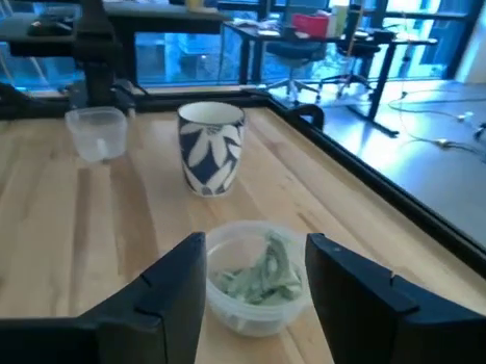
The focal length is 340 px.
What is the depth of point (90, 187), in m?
0.46
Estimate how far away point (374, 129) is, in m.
2.94
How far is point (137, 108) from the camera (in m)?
0.71
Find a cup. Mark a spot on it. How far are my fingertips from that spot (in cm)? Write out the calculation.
Where the fingertips would meet: at (257, 246), depth: about 10.9 cm
Cup: at (212, 128), depth: about 39.2 cm
Ahead = object depth - fingertip depth = 39.2 - 10.9 = 28.3 cm
Right of the fingertips: about -2.4 cm
Down from the fingertips: about -8.8 cm
Total distance = sqrt(ahead^2 + right^2 + down^2) = sqrt(28.3^2 + (-2.4)^2 + (-8.8)^2) = 29.7 cm
